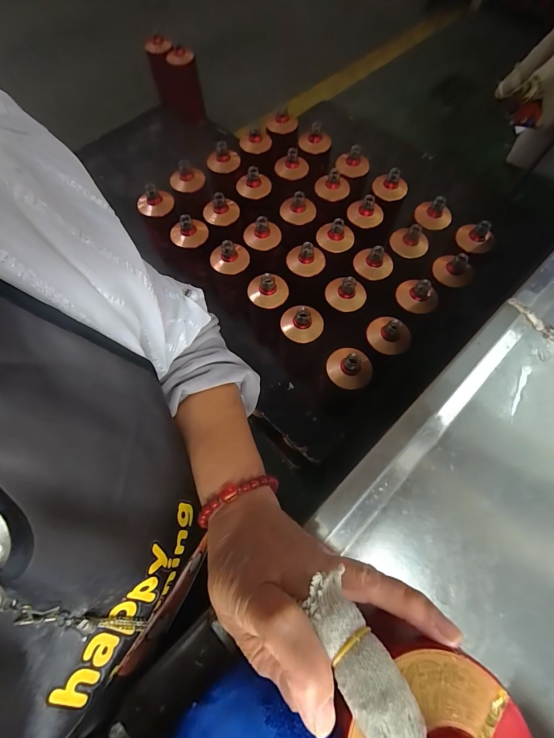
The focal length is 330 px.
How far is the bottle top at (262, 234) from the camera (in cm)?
69.6
